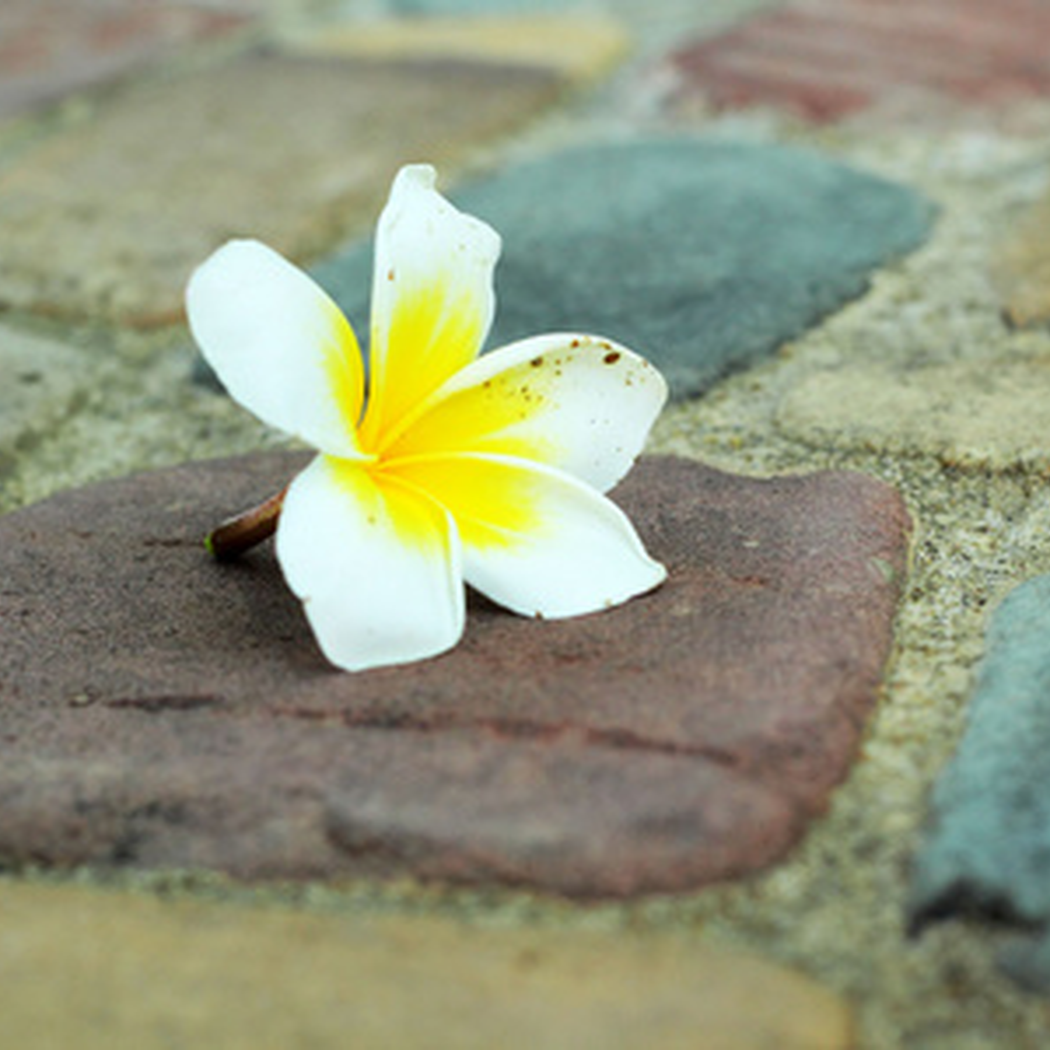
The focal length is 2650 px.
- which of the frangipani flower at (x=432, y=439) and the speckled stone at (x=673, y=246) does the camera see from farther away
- The speckled stone.
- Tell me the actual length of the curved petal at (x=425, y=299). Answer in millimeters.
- 37mm.
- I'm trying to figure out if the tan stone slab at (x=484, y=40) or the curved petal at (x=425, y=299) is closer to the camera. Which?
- The curved petal.
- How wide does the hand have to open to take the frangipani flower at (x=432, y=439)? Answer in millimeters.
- 64mm.
